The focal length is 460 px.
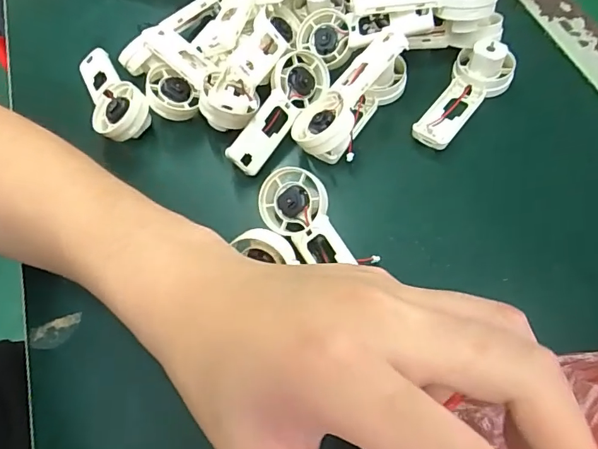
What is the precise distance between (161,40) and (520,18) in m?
0.270

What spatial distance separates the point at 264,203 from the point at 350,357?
6.56 inches

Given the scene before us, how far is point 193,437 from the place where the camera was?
240mm

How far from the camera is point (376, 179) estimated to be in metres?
0.311

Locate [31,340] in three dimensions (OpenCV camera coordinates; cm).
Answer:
(-15.7, 6.8, 27.3)

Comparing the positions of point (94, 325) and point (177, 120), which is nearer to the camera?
point (94, 325)

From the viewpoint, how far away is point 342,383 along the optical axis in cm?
12.4

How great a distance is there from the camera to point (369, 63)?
0.295 metres

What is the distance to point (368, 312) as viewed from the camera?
14.2cm

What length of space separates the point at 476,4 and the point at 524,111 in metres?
0.076

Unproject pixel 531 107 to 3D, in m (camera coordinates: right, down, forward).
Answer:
(0.155, -0.078, 0.310)

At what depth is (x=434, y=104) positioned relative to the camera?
30.9cm

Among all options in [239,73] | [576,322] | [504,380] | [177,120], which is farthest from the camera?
[177,120]

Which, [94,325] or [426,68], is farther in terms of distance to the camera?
[426,68]

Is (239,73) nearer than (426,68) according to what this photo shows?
Yes

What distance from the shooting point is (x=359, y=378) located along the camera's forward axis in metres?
0.125

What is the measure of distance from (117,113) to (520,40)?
29.4cm

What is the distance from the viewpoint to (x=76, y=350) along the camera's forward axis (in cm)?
27.0

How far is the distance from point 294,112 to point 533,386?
233 millimetres

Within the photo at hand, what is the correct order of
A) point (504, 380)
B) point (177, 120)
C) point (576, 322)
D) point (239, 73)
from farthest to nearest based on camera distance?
point (177, 120) > point (239, 73) > point (576, 322) > point (504, 380)

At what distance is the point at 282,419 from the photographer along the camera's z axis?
137mm

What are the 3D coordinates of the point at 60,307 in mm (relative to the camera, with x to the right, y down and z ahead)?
(-143, 50, 278)

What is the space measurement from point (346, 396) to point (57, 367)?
0.691 ft
